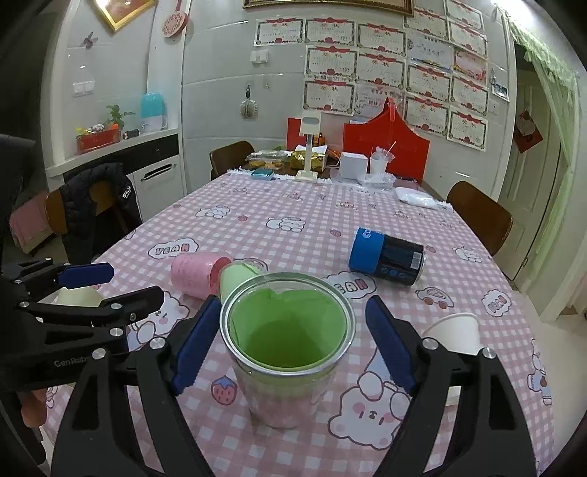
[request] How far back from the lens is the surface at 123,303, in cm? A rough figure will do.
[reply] The surface at 123,303 sits about 10 cm away.
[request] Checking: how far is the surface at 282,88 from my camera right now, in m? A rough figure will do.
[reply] About 1.05 m.
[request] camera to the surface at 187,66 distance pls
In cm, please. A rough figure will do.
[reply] I'd say 105 cm.
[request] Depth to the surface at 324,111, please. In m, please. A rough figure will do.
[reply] 1.08 m.
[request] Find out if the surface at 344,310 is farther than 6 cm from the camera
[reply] yes
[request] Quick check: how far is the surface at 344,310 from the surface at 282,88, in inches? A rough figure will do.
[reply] I get 50 in.
